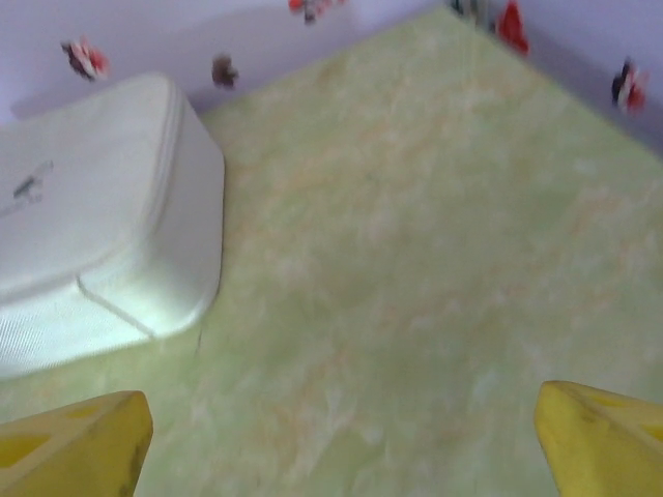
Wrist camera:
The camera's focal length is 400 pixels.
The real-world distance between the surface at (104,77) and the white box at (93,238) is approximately 11.3 in.
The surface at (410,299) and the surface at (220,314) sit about 5.8 in from each other.
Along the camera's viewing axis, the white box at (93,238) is 10.3 in out.
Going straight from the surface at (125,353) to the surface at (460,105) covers 14.2 in.
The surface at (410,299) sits 10.9 in from the camera.
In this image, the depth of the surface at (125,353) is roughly 12.4 in.
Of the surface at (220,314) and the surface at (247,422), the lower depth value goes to the surface at (247,422).
